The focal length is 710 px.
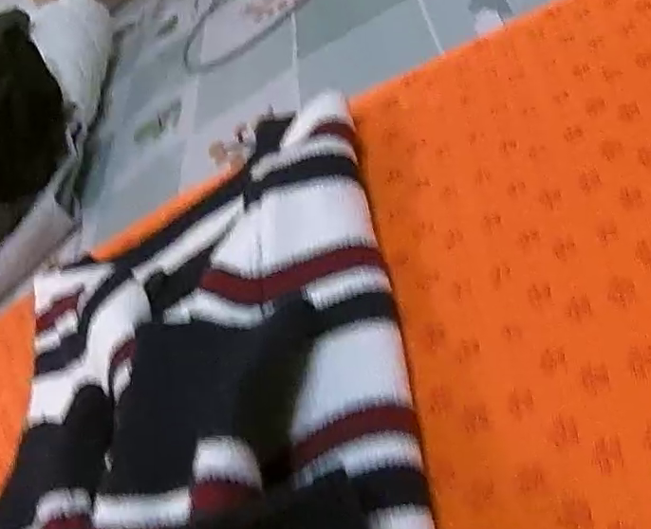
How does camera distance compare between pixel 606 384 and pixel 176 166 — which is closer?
pixel 606 384

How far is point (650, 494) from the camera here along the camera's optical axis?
19.0 centimetres

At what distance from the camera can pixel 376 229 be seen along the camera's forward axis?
0.334 metres

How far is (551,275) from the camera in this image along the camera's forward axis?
0.855ft

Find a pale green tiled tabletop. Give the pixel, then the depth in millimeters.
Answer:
[323, 17], 514 millimeters

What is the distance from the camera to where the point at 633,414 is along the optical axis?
0.209 meters

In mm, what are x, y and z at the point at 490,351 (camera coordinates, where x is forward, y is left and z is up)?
(256, -61, -31)

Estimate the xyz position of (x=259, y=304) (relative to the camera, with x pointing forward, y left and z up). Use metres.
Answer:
(0.295, 0.027, -0.017)

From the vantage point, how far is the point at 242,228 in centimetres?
32.2

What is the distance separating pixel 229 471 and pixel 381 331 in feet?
0.264

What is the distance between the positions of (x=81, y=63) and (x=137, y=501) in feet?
1.815

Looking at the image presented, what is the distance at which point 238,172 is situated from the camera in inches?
17.09

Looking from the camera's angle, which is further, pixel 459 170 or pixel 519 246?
pixel 459 170

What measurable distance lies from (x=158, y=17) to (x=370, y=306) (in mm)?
619

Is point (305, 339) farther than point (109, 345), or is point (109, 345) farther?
point (109, 345)

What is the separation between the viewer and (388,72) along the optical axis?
417 mm

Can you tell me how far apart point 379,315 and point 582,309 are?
7.9 cm

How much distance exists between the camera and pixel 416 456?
0.234 metres
